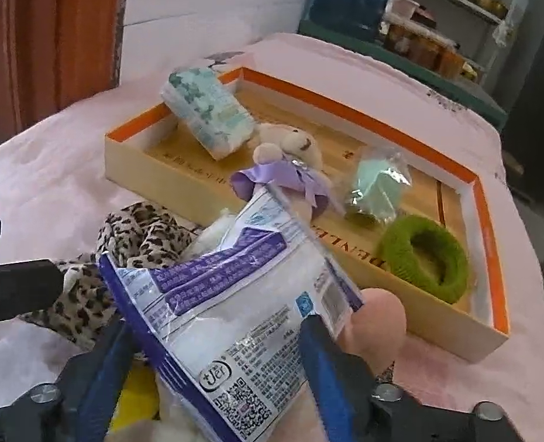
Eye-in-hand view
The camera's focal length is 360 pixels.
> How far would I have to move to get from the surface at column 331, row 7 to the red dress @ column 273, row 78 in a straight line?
not in the image
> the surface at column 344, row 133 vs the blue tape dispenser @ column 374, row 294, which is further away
not in this picture
> Need depth of the surface at column 230, row 86 from the camera.
384 mm
> Point to the orange-rimmed box.
column 479, row 204
> The surface at column 134, row 410 is how far from the camera?
120 mm
